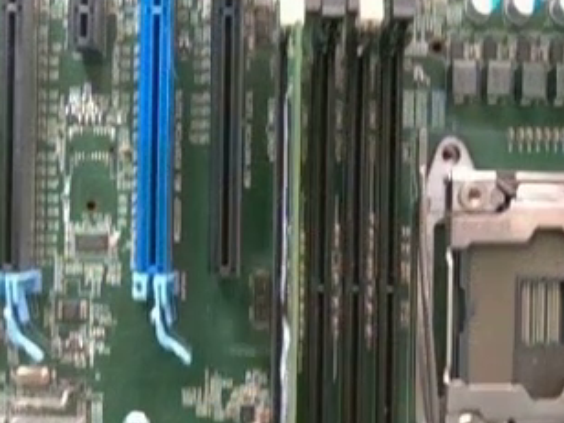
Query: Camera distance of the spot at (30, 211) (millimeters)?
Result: The camera is separated from the spot at (30, 211) by 212 mm.
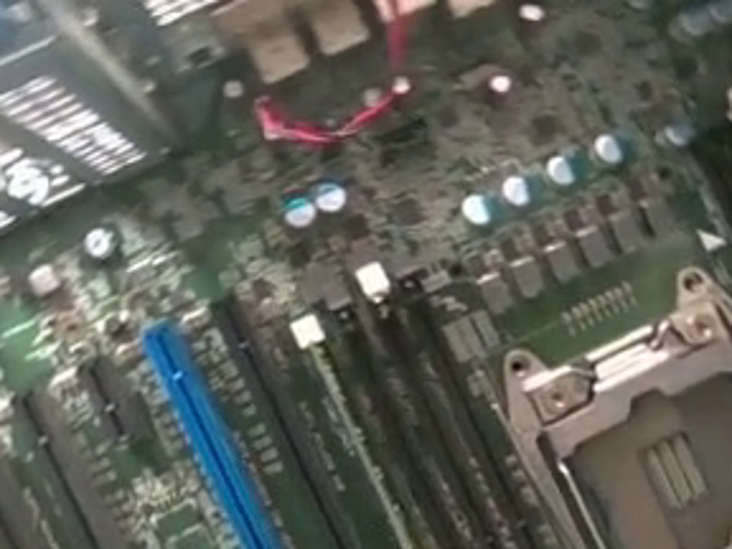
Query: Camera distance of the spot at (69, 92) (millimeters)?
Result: The camera is separated from the spot at (69, 92) by 214 mm.
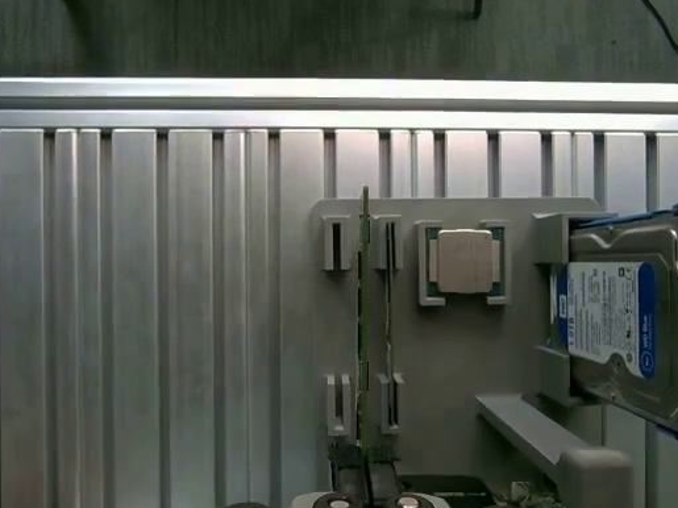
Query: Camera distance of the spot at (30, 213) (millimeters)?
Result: The camera is separated from the spot at (30, 213) by 363 mm.
